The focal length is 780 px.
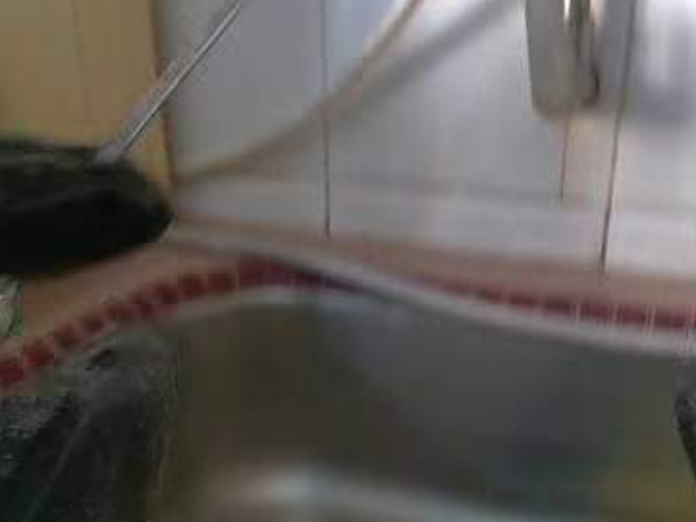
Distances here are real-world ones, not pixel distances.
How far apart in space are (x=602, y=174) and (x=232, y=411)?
0.856ft

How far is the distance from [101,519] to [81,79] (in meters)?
0.430

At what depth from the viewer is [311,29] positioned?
50.6 cm

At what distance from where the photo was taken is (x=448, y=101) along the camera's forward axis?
481 millimetres

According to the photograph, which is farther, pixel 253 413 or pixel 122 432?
pixel 253 413

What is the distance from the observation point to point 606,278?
0.449 meters

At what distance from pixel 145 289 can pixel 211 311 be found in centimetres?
3.9

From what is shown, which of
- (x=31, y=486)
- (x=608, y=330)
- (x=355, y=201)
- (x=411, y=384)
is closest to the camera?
(x=31, y=486)

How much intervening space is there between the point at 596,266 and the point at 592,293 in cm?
4.5

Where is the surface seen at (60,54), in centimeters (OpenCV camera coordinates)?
(-16.0, -11.4, 44.3)

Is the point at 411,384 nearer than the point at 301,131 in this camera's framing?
Yes

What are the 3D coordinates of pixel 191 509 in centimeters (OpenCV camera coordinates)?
(-9.4, 14.8, 45.3)

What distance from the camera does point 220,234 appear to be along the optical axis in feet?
1.732

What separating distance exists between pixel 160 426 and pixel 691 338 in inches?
13.37

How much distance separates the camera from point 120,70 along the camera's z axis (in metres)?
0.495

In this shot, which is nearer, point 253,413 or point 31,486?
point 31,486

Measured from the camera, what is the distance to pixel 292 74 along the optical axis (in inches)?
20.43

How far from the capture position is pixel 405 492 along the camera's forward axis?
0.462m

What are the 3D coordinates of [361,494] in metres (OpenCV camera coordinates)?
(0.008, 0.145, 0.471)

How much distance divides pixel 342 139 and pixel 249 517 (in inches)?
9.79

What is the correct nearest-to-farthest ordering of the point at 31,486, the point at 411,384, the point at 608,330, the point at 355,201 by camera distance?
the point at 31,486 → the point at 608,330 → the point at 411,384 → the point at 355,201

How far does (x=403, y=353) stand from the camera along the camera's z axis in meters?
0.441

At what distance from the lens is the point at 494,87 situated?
468mm
